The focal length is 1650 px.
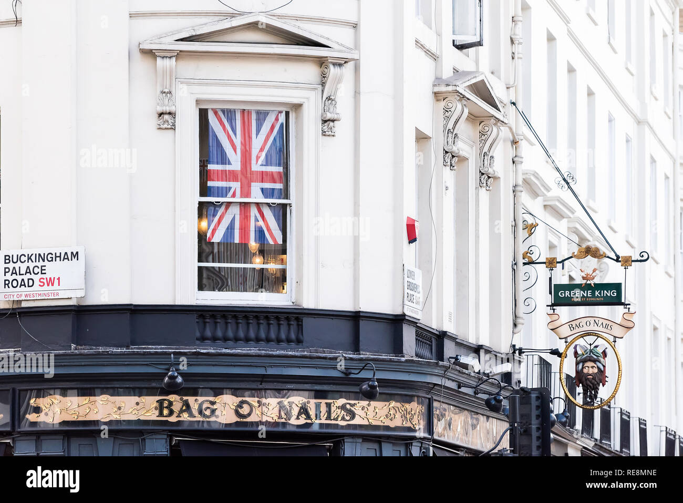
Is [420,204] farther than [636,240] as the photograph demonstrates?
No

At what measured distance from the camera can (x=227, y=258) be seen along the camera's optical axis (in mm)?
21812

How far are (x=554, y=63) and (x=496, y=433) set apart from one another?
882 centimetres

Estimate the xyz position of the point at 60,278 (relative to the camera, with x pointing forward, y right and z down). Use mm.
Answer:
(21000, -3587, 348)

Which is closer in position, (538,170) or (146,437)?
(146,437)

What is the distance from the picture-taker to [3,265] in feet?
69.8

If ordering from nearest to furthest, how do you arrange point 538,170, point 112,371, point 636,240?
point 112,371, point 538,170, point 636,240

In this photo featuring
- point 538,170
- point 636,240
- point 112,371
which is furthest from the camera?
point 636,240

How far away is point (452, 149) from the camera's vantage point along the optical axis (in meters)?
24.3

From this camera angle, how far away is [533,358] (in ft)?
91.9

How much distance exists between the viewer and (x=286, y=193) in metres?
22.1

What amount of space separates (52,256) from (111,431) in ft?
7.77

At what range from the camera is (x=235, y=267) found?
71.5 ft

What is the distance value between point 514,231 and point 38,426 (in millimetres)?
9557

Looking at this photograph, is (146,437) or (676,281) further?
(676,281)

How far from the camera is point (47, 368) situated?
20.8 m

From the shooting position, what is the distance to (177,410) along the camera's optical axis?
2078 cm

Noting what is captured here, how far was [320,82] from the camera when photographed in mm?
22047

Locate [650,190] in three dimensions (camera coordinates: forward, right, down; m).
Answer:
(40.09, 7.51, -1.48)

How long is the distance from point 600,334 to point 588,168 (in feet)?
27.1

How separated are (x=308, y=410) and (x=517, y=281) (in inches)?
279

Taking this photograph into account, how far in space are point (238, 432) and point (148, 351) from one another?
1554 millimetres
